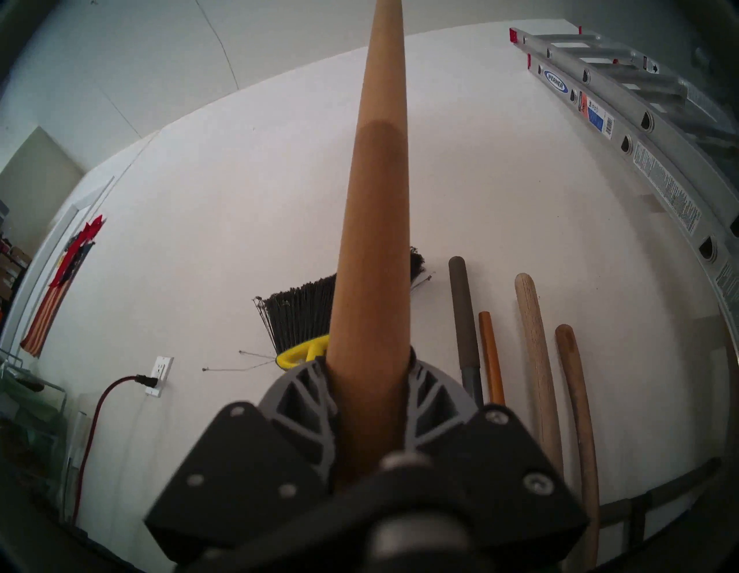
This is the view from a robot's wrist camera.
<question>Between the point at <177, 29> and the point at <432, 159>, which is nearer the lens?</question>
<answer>The point at <432, 159>.</answer>
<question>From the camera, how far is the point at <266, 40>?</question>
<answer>1.512 metres.</answer>
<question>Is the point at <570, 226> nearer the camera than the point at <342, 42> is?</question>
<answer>Yes.</answer>
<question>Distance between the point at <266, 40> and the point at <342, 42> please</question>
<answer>0.479 metres.</answer>
